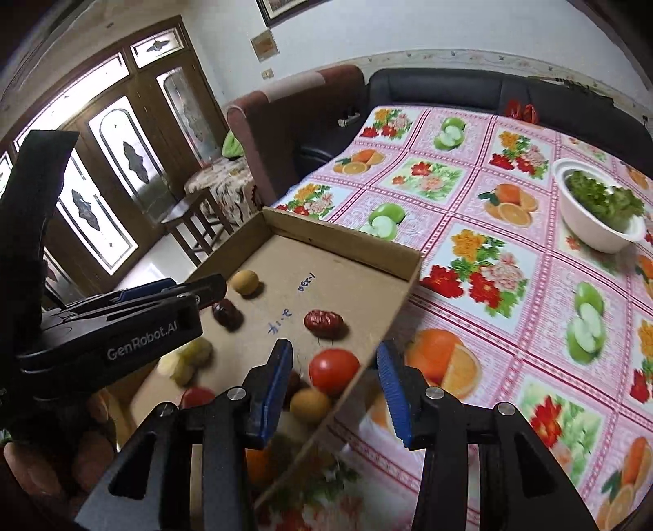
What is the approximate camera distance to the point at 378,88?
116.7cm

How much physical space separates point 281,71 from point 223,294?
2459mm

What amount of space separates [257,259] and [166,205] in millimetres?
2997

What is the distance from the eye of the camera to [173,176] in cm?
235.2

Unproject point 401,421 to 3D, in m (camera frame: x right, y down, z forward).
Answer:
(0.023, 0.047, 0.073)

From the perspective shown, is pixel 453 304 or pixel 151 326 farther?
pixel 453 304

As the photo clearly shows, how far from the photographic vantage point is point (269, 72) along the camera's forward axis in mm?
1720

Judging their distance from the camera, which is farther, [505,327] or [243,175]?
[243,175]

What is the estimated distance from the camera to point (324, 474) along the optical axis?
13.4 cm

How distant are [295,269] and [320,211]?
106 millimetres

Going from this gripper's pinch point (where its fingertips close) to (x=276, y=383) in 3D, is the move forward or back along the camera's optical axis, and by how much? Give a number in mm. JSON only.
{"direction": "back", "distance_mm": 44}

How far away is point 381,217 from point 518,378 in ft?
0.72

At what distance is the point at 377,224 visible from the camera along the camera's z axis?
277 millimetres

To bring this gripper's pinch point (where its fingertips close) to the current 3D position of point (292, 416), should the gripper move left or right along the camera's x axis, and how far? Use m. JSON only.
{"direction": "left", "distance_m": 0.031}

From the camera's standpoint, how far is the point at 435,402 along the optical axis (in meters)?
0.07

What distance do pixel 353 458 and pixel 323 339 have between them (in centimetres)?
9.6

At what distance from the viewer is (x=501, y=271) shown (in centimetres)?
19.5

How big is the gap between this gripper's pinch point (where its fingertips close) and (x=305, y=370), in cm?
6.8

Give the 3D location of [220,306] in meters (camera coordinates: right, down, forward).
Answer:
(-0.105, 0.024, 0.217)

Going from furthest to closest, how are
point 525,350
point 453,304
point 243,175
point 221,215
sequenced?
point 221,215 > point 243,175 > point 453,304 > point 525,350

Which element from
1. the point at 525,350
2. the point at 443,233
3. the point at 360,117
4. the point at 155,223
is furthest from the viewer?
the point at 155,223

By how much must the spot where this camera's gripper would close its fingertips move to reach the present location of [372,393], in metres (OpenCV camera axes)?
(0.027, 0.044, 0.037)

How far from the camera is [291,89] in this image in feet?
3.41

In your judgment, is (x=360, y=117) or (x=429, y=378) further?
(x=360, y=117)

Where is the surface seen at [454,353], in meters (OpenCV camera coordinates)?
(0.090, 0.054, 0.167)

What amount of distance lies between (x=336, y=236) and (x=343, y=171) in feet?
0.61

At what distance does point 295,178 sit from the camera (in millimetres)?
1346
